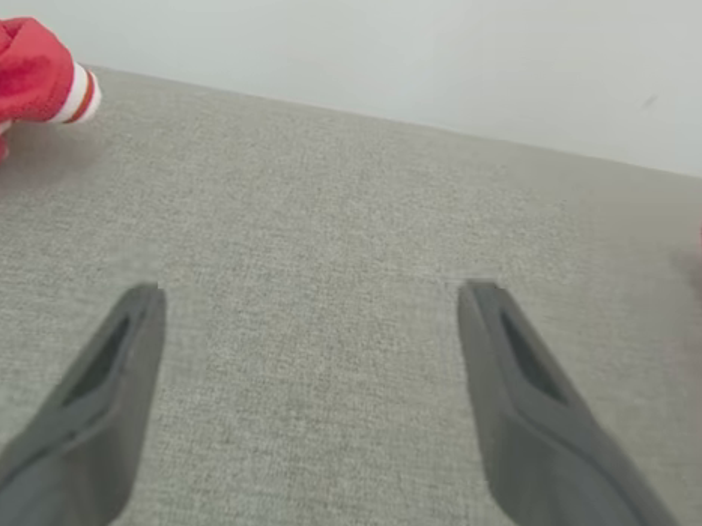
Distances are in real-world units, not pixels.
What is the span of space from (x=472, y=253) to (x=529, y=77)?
1.110 feet

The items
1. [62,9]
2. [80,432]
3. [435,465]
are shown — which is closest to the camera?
[80,432]

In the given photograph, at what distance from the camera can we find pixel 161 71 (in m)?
0.604

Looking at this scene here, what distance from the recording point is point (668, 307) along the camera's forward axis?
30.9cm

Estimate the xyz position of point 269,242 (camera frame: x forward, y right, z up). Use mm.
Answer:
(295, -33, 8)

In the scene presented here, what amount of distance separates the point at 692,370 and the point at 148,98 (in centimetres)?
30.2

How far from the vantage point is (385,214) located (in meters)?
0.330

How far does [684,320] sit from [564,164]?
0.491 feet

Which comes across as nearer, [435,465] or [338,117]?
[435,465]

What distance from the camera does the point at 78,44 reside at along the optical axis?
0.595 m

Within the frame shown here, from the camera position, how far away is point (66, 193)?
30.1cm

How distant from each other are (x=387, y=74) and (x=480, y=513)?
18.02 inches

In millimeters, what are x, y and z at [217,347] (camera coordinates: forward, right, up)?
(241, -45, -28)

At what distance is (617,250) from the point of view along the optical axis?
344 mm

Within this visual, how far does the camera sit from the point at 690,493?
229mm

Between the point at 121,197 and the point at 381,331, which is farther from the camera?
the point at 121,197

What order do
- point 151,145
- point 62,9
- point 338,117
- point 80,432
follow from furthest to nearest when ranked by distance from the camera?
point 62,9 → point 338,117 → point 151,145 → point 80,432

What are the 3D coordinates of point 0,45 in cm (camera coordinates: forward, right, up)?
(27.3, -13.4, 8.4)

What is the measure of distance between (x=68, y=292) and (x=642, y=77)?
1.681 ft

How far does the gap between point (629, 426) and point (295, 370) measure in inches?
4.41

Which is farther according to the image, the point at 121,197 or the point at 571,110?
the point at 571,110

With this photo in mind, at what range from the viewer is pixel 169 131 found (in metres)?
0.370

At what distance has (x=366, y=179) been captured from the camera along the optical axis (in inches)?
14.07
